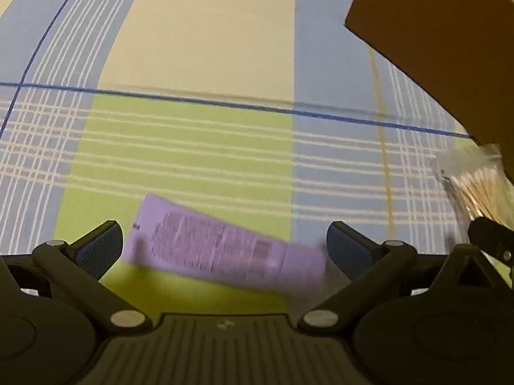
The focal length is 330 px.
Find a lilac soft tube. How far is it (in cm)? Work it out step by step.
Location: (221, 248)
Opposite edges: (220, 283), (233, 224)
Span in pixels = √((233 − 220)² + (283 − 224)²) = 60 px
Real span ≈ 3.3 cm
Distance = focal length × real span / span in pixels = 330 × 3.3 / 60 = 18.1 cm
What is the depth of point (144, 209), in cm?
19.1
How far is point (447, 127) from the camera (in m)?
0.230
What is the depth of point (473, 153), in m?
0.210
